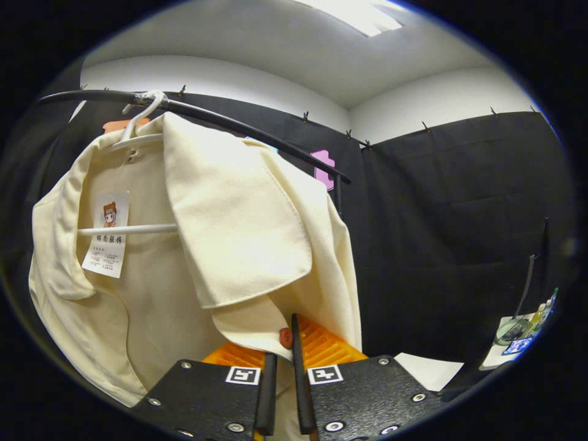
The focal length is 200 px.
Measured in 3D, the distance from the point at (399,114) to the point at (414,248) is 161.7cm.
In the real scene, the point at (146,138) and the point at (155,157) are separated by 2.7cm, point to point.
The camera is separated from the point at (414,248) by 99.3cm.
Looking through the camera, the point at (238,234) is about 10.5cm away.
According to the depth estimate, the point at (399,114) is 156.8cm from the camera.
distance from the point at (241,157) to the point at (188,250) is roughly 7.5cm
